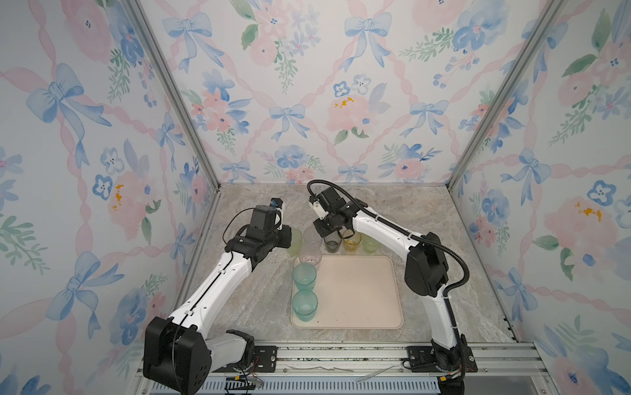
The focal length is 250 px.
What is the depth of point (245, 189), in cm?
123.3
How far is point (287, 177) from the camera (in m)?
1.25
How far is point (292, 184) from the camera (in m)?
1.26
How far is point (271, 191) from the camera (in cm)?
121.9
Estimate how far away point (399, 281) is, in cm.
92.7
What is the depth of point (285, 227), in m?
0.74
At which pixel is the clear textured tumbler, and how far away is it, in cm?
(312, 254), 95.6 cm
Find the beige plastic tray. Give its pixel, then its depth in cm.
(362, 293), 89.0 cm
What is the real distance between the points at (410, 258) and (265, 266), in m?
0.60
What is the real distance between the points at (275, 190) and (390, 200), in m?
0.57
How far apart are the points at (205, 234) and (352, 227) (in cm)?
71.4
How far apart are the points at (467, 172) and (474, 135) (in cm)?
18.4
